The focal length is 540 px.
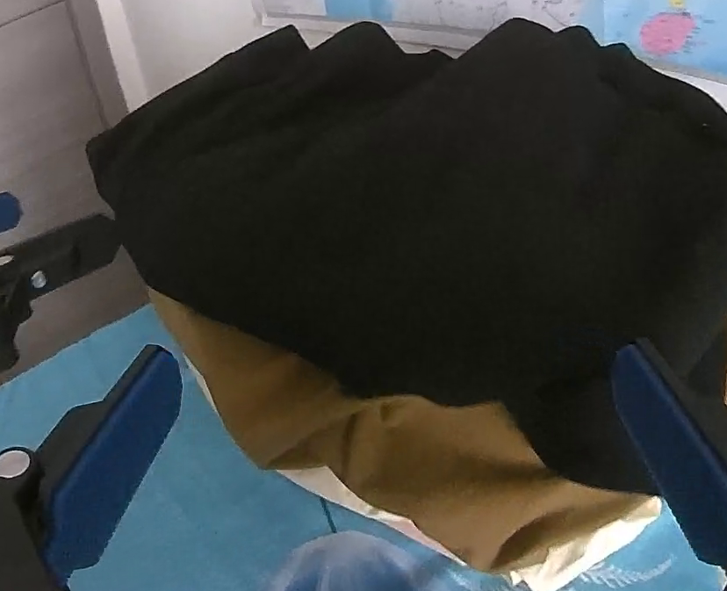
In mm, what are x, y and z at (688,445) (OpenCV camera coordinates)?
(52, 27, 75)

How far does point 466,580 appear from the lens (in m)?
0.238

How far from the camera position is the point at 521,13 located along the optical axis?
0.338 metres

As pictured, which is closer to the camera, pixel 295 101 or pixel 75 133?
pixel 295 101

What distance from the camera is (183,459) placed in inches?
12.66

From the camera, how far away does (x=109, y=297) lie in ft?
4.562

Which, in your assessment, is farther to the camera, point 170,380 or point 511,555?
point 511,555

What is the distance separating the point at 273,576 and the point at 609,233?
230 millimetres

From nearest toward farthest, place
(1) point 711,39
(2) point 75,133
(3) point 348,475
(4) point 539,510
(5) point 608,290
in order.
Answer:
(5) point 608,290
(4) point 539,510
(3) point 348,475
(1) point 711,39
(2) point 75,133

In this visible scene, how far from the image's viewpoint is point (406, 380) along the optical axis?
150 millimetres

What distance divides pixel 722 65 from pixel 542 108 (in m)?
0.145

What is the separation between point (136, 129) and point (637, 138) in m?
0.335

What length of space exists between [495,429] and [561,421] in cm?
4.6

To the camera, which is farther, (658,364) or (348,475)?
(348,475)

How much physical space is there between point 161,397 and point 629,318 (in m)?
0.115

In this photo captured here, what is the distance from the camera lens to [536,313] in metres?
0.139

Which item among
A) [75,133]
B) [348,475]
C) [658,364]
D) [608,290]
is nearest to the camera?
[658,364]

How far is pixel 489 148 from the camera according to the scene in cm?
20.2

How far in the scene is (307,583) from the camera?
0.251 metres

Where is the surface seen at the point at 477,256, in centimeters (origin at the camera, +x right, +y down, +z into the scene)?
(3.3, -1.1, 15.7)

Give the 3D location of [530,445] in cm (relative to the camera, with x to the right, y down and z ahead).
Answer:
(5.5, 5.2, 17.2)

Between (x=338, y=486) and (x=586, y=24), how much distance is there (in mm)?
314

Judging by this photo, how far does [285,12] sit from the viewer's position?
0.568 m
